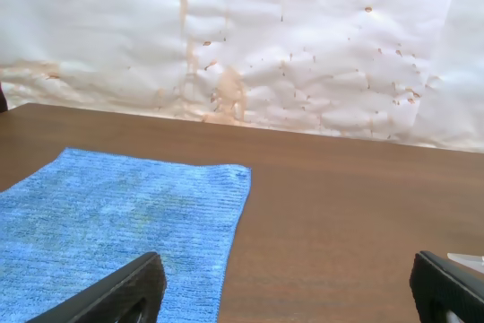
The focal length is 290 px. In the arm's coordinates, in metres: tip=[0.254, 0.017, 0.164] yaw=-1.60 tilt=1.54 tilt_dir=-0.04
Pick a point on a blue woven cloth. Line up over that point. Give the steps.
Blue woven cloth: pixel (104, 207)
Going straight down, the gripper lands: below the picture
Error right in the picture ~ -0.209 m
Error up in the picture ~ 0.203 m
Picture right, in the arm's axes = (cos(yaw), sin(yaw)) = (cos(-1.60), sin(-1.60)) = (-0.029, -1.000)
Picture up, in the arm's axes = (-sin(yaw), cos(yaw)) = (1.000, -0.029)
Move = error right * picture right + error up * picture up = -0.209 * (-0.029, -1.000) + 0.203 * (1.000, -0.029) = (0.209, 0.203) m
Goal = tip + move = (0.254, 0.017) + (0.209, 0.203) = (0.463, 0.220) m
Distance to move = sqrt(0.209**2 + 0.203**2) = 0.291 m
Lined up already (within 0.02 m)? 0.291 >= 0.02, so no
